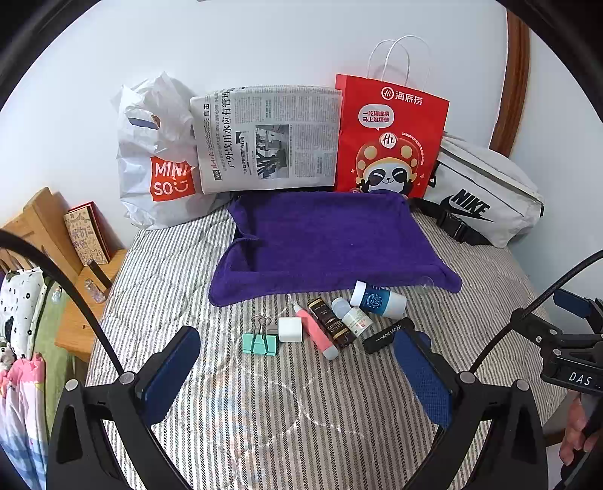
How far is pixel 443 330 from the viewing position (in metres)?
0.283

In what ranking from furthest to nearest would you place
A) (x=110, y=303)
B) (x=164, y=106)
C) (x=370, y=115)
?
(x=370, y=115) > (x=110, y=303) > (x=164, y=106)

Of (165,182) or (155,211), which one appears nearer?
(165,182)

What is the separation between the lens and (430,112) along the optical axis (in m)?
0.334

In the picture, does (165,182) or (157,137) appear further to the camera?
(165,182)

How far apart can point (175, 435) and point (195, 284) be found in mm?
226

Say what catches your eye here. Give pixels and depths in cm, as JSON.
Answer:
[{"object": "purple towel", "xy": [332, 241], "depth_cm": 39.8}, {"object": "striped quilt", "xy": [263, 414], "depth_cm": 21.5}]

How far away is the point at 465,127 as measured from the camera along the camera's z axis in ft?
1.424

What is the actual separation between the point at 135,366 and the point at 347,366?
28.5 centimetres

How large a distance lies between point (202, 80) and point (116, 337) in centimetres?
51.3

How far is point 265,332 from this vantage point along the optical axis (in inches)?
11.28

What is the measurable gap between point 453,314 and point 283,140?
41.5 cm

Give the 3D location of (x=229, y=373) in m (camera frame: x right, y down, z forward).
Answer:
(-0.082, 0.135, 0.248)

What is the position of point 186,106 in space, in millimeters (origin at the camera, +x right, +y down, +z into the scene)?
(-191, -268, 297)

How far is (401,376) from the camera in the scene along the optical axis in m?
0.242

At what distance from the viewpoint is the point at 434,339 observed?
274mm

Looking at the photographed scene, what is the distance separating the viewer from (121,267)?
0.355 m

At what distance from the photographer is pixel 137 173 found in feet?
1.083
